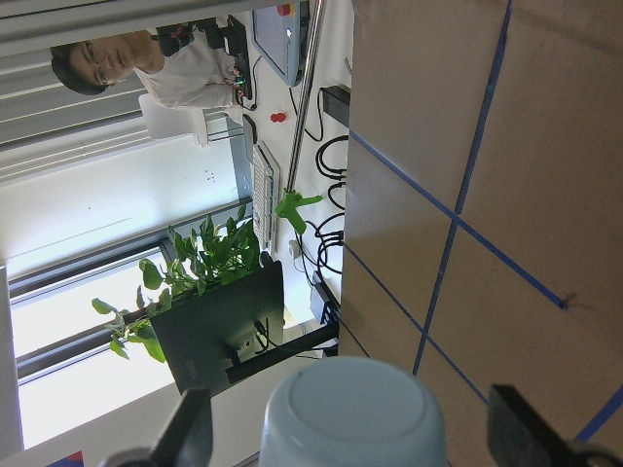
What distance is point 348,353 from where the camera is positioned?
3.477 ft

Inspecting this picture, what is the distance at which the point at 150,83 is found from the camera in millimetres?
1470

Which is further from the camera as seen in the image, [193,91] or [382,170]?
[193,91]

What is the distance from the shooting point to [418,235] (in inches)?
24.98

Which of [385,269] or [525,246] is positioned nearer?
[525,246]

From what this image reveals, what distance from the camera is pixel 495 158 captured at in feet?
1.510

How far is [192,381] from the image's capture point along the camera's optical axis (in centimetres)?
115.1

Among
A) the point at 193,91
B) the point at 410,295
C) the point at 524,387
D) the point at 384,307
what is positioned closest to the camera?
the point at 524,387

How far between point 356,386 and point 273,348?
45.54 inches

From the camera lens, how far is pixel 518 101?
1.356ft

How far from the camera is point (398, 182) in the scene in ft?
2.067

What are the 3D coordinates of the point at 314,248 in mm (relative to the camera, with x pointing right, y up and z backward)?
(-6, -48, -1185)

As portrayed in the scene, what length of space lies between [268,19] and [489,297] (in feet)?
2.306

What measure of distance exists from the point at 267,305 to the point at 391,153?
623 mm

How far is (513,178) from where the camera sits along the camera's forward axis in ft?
1.477

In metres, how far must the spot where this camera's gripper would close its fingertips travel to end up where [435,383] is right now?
0.638

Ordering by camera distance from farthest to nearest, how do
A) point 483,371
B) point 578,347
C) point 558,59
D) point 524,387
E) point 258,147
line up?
1. point 258,147
2. point 483,371
3. point 524,387
4. point 578,347
5. point 558,59

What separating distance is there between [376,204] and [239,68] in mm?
696

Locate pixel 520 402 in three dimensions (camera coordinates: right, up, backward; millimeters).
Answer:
(59, -50, -131)

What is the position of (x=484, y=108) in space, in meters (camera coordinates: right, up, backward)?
(0.168, 0.123, -0.453)

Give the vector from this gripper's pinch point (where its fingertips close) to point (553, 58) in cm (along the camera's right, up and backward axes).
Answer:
(18.4, 20.2, -21.0)

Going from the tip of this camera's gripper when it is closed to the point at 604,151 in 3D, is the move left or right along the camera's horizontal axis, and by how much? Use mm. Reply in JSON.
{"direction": "right", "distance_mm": 219}

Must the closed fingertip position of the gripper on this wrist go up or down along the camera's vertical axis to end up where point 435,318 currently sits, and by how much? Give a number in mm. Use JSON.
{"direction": "down", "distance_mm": 71}

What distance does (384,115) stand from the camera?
605mm

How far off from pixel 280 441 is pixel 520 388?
0.519 metres

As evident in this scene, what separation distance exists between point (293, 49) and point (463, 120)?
0.489m
